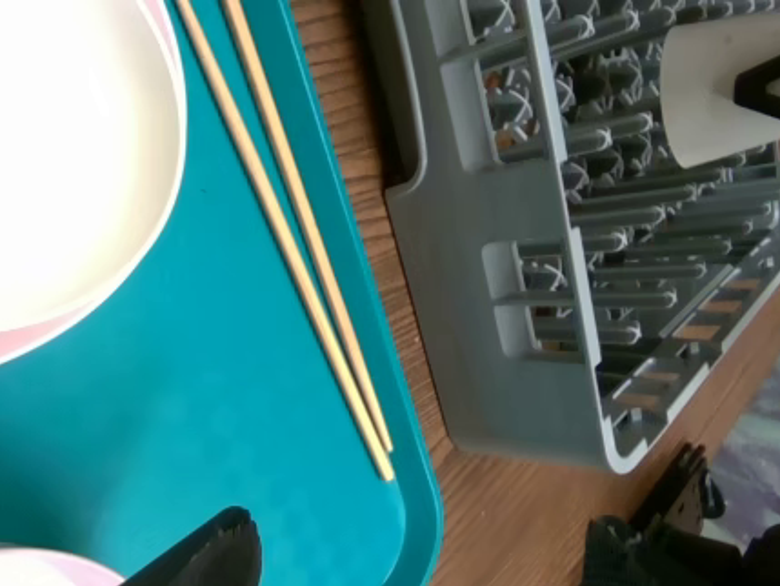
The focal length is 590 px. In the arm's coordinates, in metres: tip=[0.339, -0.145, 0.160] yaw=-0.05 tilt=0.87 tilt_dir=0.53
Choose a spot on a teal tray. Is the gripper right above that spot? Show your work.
Teal tray: pixel (170, 417)
Spot straight below the gripper: (97, 408)
Gap right in the image: about 0.026 m
Gap up in the image: about -0.006 m
Image right, in the arm's axes = (cos(yaw), sin(yaw)) = (cos(-0.05), sin(-0.05)) = (0.999, -0.050)
Image up, in the arm's axes = (-sin(yaw), cos(yaw)) = (0.050, 0.999)
Move = gap right * image right + gap up * image up = 0.026 * (0.999, -0.050) + (-0.006) * (0.050, 0.999) = (0.026, -0.007) m
Target = tip + move = (0.339, -0.145) + (0.026, -0.007) = (0.365, -0.152) m
Distance to move = sqrt(0.026^2 + (-0.007)^2) = 0.027 m
Lined up (within 0.02 m)? 0.027 >= 0.02, so no
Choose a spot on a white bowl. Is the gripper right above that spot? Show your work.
White bowl: pixel (15, 111)
Spot straight below the gripper: (97, 408)
Gap right in the image: about -0.027 m
Gap up in the image: about 0.099 m
Image right, in the arm's axes = (cos(yaw), sin(yaw)) = (cos(-0.05), sin(-0.05)) = (0.999, -0.050)
Image up, in the arm's axes = (-sin(yaw), cos(yaw)) = (0.050, 0.999)
Move = gap right * image right + gap up * image up = -0.027 * (0.999, -0.050) + 0.099 * (0.050, 0.999) = (-0.022, 0.100) m
Target = tip + move = (0.339, -0.145) + (-0.022, 0.100) = (0.317, -0.045) m
Distance to move = sqrt((-0.022)^2 + 0.100^2) = 0.102 m
Lined up (within 0.02 m)? 0.102 >= 0.02, so no
